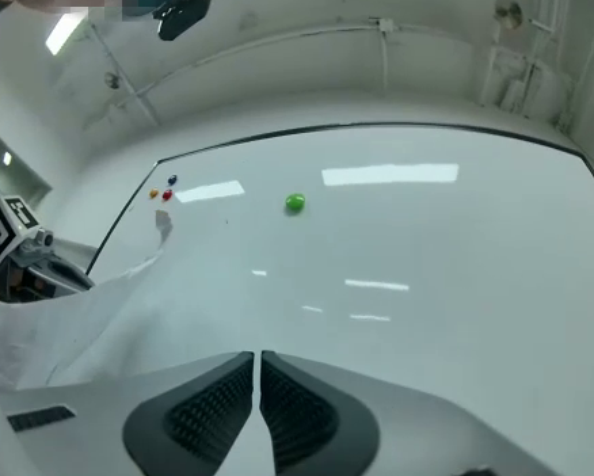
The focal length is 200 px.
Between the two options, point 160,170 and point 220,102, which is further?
point 220,102

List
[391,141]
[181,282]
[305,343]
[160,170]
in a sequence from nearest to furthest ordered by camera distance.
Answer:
[305,343] < [181,282] < [391,141] < [160,170]

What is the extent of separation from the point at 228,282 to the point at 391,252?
8.54 inches

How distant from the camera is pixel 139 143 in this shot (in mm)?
1812

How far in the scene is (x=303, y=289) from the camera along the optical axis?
9.54 inches

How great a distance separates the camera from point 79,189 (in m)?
1.743

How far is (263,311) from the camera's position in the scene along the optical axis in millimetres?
237

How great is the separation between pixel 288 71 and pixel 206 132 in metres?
0.809

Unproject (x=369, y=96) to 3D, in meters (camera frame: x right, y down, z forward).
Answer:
(0.553, -1.024, 1.344)

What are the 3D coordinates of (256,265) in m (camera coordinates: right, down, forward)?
(-0.055, 0.037, 0.275)

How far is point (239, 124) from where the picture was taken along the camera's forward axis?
4.675 ft

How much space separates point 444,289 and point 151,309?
415 millimetres

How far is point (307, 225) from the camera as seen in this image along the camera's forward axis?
29.2cm

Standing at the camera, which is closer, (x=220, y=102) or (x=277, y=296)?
(x=277, y=296)

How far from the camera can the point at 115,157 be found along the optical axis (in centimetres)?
182.2

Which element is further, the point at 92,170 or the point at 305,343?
the point at 92,170

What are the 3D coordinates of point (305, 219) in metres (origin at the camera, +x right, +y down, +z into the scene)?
(0.013, -0.028, 0.300)

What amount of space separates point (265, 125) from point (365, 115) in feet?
2.177

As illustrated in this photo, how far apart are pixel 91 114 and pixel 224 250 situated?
130.77 inches

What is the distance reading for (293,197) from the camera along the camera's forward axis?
0.322m

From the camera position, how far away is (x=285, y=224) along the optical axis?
30.4 centimetres

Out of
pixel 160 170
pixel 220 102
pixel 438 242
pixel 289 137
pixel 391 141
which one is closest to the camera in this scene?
pixel 438 242

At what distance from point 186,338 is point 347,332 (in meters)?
0.211
